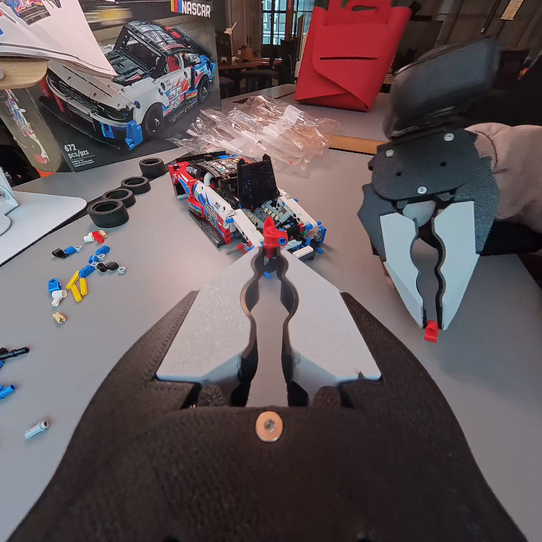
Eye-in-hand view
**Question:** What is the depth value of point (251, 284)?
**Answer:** In this image, the depth of point (251, 284) is roughly 10.1cm.

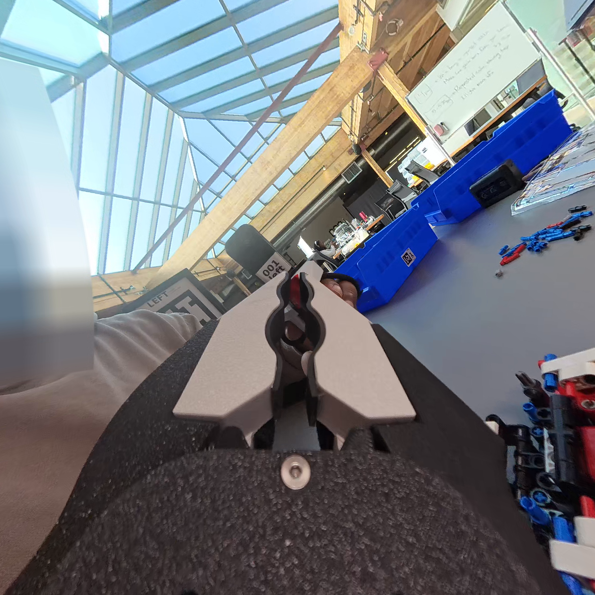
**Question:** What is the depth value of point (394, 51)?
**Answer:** In this image, the depth of point (394, 51) is roughly 452.1cm.

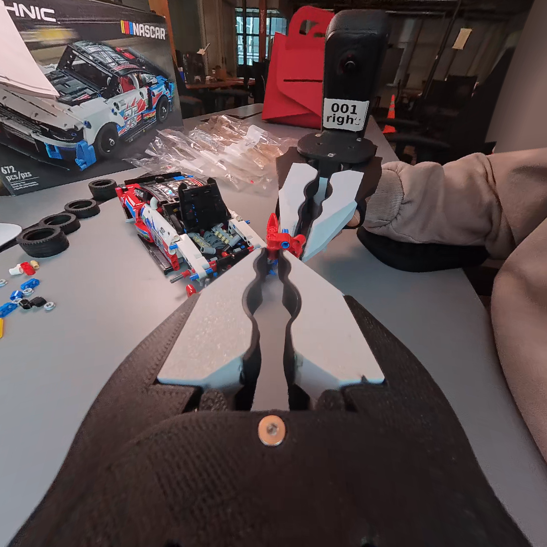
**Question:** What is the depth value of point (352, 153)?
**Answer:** In this image, the depth of point (352, 153) is roughly 20.7cm.

